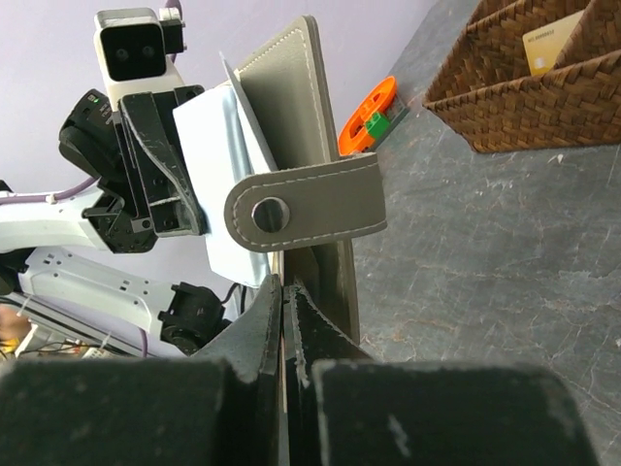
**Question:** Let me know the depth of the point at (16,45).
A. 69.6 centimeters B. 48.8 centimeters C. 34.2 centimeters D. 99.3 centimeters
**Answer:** A. 69.6 centimeters

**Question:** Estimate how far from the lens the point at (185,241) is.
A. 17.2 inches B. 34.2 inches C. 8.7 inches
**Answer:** B. 34.2 inches

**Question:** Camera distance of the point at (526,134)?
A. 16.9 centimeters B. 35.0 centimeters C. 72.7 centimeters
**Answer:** B. 35.0 centimeters

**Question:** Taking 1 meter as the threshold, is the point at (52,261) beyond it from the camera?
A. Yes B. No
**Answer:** B. No

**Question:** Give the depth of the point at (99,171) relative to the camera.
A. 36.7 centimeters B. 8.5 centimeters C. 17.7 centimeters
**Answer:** A. 36.7 centimeters

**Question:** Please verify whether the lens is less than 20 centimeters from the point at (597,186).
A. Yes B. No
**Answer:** B. No

